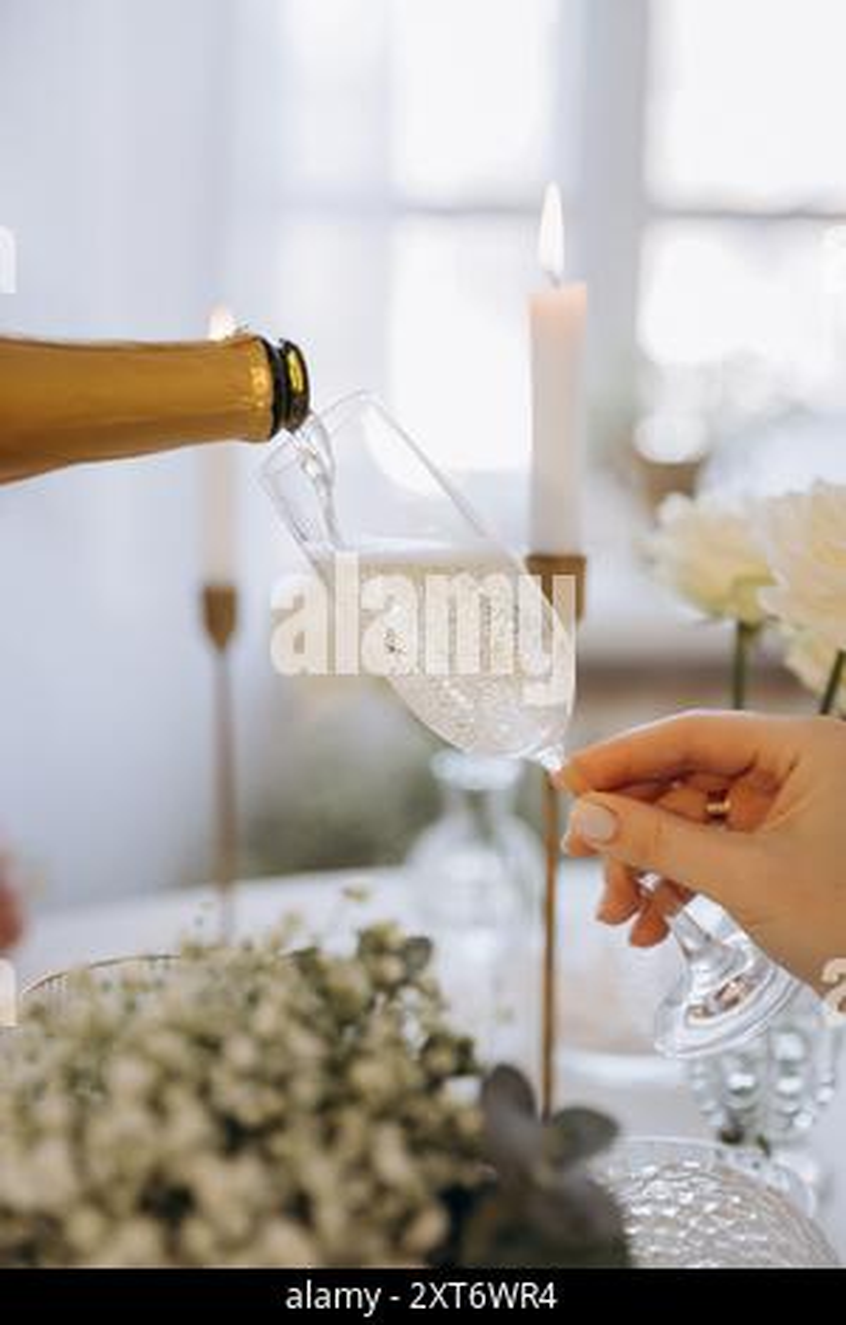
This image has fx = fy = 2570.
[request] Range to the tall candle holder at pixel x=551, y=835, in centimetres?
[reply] 91.3 cm
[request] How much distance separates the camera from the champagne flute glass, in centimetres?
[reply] 80.1 cm
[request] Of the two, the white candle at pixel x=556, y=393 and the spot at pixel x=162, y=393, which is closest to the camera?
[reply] the spot at pixel x=162, y=393
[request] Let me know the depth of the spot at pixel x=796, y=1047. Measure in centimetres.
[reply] 94.4 cm
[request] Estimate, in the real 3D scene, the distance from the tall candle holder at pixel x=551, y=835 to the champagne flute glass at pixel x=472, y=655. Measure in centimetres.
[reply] 13.3 cm
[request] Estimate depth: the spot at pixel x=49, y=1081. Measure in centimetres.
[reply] 63.4 cm
